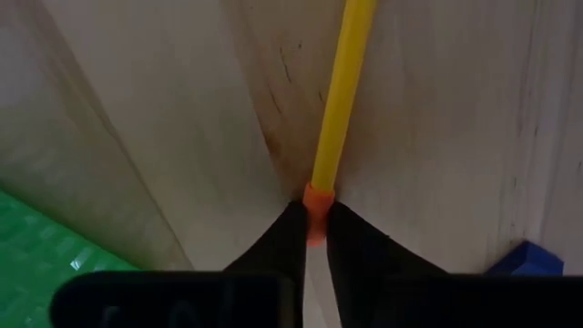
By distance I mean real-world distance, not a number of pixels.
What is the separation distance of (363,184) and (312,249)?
0.03 m

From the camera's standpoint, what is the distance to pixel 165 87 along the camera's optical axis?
0.09 metres

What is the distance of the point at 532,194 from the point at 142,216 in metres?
0.14

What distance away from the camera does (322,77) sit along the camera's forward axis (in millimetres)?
87

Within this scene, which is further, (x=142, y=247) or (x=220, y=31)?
(x=142, y=247)

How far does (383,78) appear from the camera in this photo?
8.7cm

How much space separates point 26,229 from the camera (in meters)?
0.10

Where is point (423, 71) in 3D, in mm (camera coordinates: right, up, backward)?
(38, 28, -86)

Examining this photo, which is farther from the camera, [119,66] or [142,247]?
[142,247]

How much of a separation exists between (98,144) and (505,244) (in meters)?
0.15

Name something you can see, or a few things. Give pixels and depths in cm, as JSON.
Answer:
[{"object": "yellow pencil", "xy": [339, 101], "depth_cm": 8.3}, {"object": "small blue eraser", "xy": [527, 260], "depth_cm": 11.0}]

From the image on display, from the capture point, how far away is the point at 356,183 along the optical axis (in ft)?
0.34

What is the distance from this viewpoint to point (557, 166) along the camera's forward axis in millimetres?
100

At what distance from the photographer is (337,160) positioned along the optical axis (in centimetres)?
9.2

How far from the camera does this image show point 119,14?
3.12 inches

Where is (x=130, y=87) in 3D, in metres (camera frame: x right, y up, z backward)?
(-0.049, 0.024, -0.088)

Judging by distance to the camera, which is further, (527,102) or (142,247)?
(142,247)

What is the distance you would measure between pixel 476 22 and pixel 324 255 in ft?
0.30
